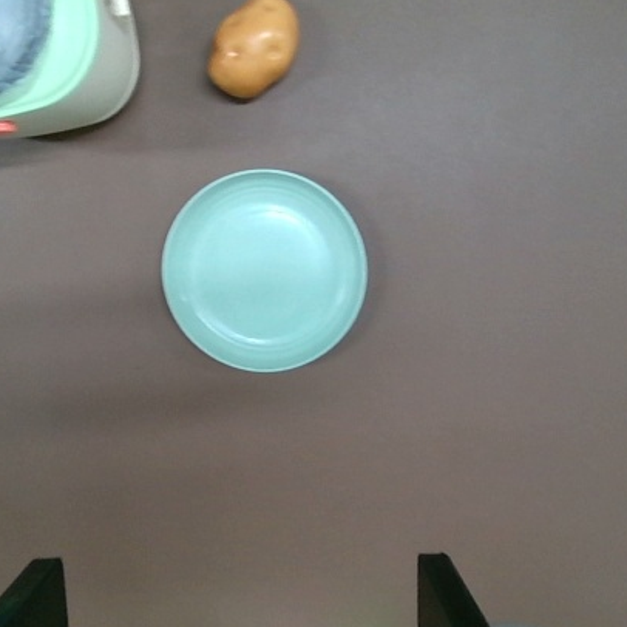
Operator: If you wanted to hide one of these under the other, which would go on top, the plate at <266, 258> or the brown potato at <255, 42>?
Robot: the plate
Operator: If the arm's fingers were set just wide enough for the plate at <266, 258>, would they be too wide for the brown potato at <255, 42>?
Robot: yes
